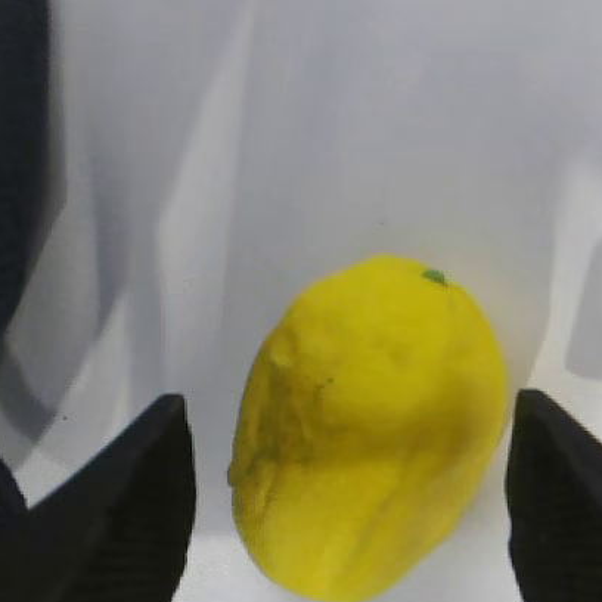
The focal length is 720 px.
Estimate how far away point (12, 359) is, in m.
0.23
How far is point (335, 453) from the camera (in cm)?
12.5
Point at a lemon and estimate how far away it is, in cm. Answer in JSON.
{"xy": [371, 421], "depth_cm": 12.4}
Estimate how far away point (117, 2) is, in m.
0.20
